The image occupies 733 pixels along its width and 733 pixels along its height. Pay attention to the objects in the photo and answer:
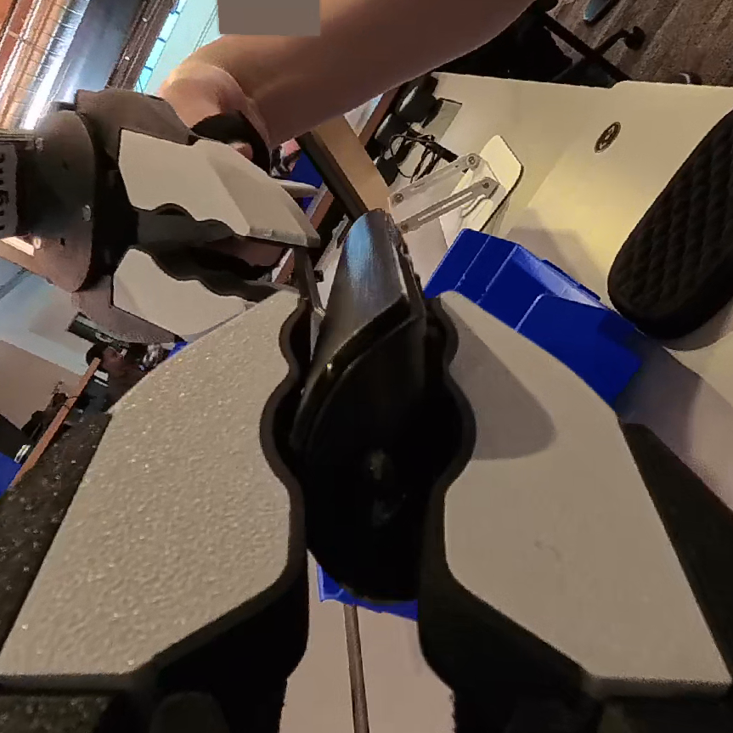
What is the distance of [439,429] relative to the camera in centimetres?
10.0

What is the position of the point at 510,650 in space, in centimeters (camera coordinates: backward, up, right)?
(-6.8, -2.8, 1.4)

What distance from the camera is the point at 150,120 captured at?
24.0 centimetres

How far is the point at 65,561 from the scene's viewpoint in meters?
0.074

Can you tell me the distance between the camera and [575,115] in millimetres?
873

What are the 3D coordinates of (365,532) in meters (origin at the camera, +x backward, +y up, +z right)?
(-0.097, -0.023, 0.000)

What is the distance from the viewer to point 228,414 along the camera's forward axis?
95 mm

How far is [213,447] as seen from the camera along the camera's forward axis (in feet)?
0.293

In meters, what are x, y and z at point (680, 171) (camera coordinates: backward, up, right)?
(-0.512, 0.150, 0.240)

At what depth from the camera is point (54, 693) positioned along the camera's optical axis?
63mm

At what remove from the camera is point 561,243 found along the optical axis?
2.224 ft

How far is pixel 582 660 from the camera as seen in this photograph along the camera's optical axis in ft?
0.214
